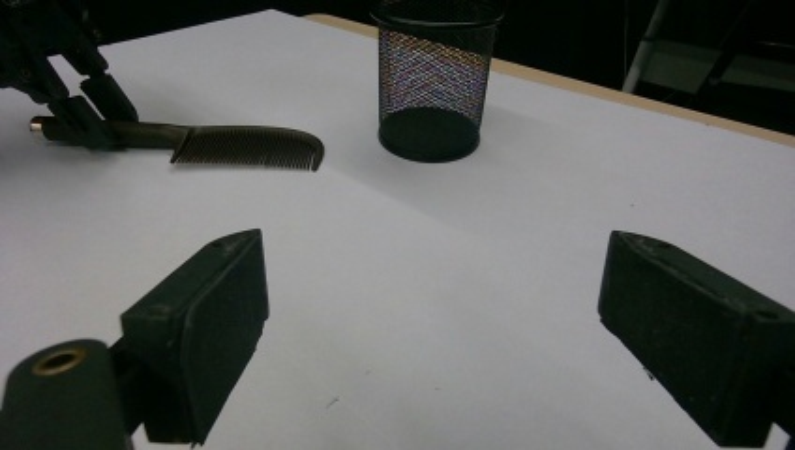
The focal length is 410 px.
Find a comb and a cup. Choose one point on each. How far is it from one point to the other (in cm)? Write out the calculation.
Comb: pixel (250, 143), depth ≈ 31.4 cm
Cup: pixel (432, 79), depth ≈ 26.6 cm
Gap in the image plane ≈ 14.0 cm
Depth gap = 31.4 − 26.6 = 4.8 cm
Distance = √(gap in the image plane² + depth gap²) = √(14.0² + 4.8²) = 14.8 cm
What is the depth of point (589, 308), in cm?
20.7
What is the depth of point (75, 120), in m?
0.284
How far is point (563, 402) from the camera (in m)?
0.170
